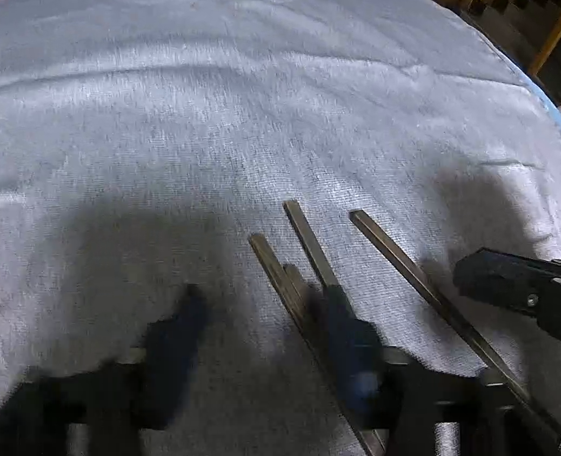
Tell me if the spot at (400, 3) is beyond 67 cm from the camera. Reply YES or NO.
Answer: NO
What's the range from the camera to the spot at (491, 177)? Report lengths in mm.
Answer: 202 mm
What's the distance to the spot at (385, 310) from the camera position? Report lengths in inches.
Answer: 5.5 in
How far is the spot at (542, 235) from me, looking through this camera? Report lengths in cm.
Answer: 18.8 cm
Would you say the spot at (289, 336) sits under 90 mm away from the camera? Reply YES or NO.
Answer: NO
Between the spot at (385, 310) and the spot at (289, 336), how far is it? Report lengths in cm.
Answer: 4.5 cm
